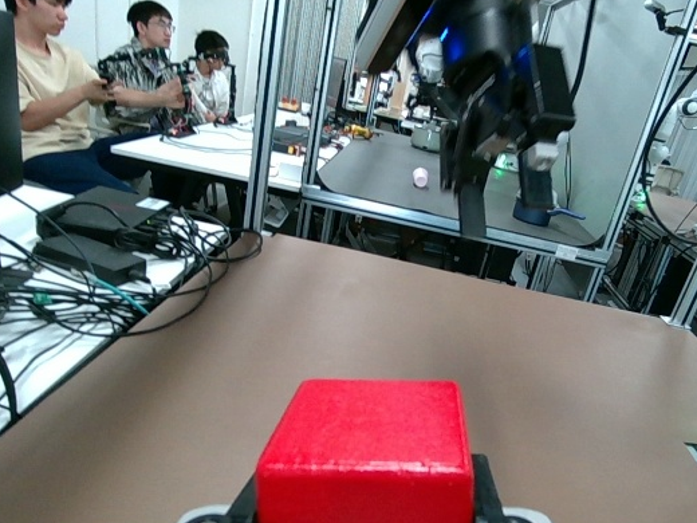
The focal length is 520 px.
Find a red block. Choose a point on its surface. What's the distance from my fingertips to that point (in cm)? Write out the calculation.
Where the fingertips would meet: at (375, 481), depth ≈ 16.4 cm
Red block: at (366, 480), depth ≈ 13.5 cm
Ahead = object depth − fingertip depth = 13.5 − 16.4 = -2.9 cm
Right of the fingertips ≈ 0.0 cm
Down from the fingertips ≈ -1.1 cm
Straight-line distance = √(ahead² + right² + down²) = √((-2.9)² + 0.0² + (-1.1)²) = 3.1 cm
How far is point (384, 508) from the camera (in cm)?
13.6
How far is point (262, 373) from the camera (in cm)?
81.3
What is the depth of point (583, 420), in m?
0.904
